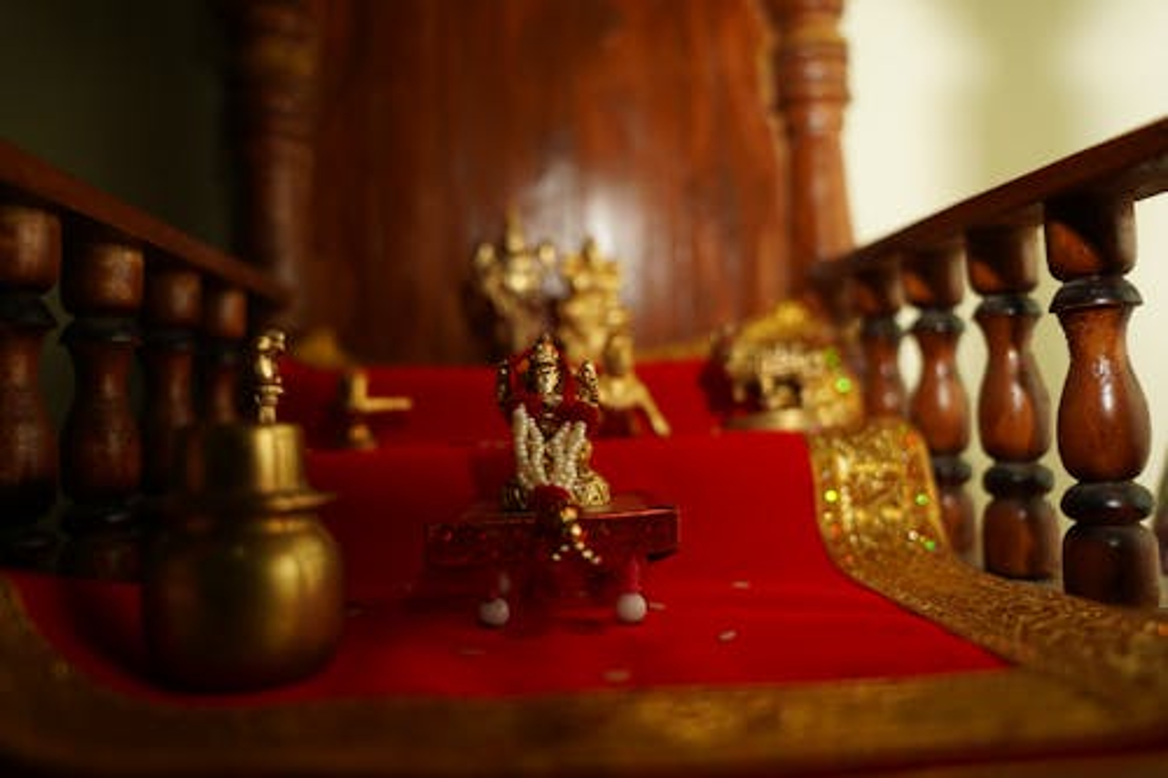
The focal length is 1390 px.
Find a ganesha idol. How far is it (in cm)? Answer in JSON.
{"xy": [554, 501], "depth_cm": 36.0}
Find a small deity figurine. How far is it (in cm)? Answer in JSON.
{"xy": [550, 426], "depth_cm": 39.2}
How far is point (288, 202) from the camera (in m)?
0.623
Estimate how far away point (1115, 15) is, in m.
0.668
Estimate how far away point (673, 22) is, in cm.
65.6
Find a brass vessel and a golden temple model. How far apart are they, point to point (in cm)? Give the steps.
Brass vessel: at (241, 559), depth ≈ 31.5 cm
Golden temple model: at (788, 372), depth ≈ 53.1 cm
Gap in the image plane ≈ 16.2 cm
Depth gap = 53.1 - 31.5 = 21.6 cm
Distance = √(gap in the image plane² + depth gap²) = √(16.2² + 21.6²) = 27.0 cm
